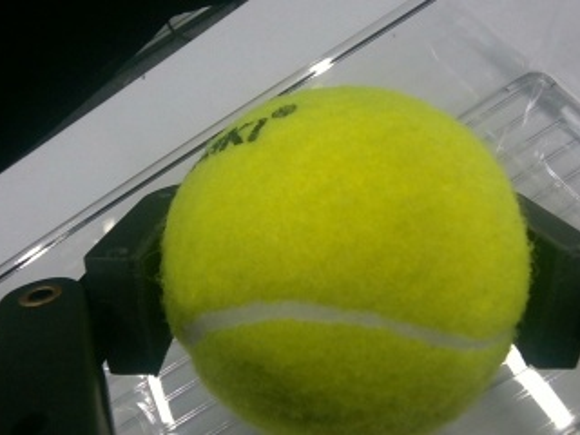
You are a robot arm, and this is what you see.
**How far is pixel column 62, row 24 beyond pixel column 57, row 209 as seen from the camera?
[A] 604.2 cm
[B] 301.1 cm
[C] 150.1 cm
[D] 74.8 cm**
D

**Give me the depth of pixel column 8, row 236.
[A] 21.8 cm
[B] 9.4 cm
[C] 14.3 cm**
A

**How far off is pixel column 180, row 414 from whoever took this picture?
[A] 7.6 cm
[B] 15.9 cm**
B

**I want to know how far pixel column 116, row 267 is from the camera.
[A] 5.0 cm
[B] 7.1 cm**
B

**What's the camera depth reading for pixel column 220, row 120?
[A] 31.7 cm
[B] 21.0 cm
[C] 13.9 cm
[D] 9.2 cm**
B

